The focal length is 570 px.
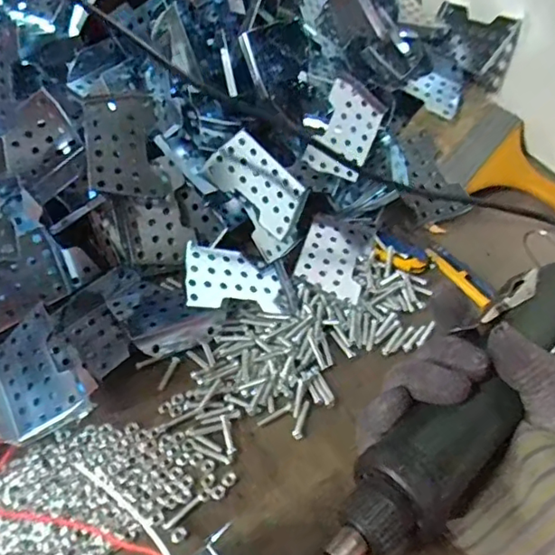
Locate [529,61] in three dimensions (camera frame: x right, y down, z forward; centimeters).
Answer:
(18.3, -15.8, 41.9)

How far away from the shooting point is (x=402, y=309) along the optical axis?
0.369 meters

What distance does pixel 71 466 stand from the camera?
29.7 cm

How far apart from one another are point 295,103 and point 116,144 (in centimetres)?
13.0

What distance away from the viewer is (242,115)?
0.406m

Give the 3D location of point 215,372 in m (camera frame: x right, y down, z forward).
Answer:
(-0.036, 0.056, 0.335)

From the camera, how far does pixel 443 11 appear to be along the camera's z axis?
0.451 metres

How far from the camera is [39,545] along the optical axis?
0.273 meters

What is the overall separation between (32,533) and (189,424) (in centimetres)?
9.1

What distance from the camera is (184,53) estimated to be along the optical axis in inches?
15.78

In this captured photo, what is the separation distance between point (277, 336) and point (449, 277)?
0.412 ft

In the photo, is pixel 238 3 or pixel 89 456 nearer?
pixel 89 456

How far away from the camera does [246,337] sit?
1.145 feet

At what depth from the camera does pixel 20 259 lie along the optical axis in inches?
13.15

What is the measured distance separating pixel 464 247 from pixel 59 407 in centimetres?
28.3

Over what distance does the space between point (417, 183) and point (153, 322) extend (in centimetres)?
21.3

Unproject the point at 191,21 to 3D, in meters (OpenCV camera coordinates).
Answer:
(-0.063, -0.187, 0.419)

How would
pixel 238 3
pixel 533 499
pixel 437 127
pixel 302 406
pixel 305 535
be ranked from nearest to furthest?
pixel 533 499, pixel 305 535, pixel 302 406, pixel 238 3, pixel 437 127

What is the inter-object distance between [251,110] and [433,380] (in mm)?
235

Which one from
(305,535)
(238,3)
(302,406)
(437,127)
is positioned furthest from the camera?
(437,127)

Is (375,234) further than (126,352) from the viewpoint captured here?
Yes

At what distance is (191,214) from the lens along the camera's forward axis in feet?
1.227
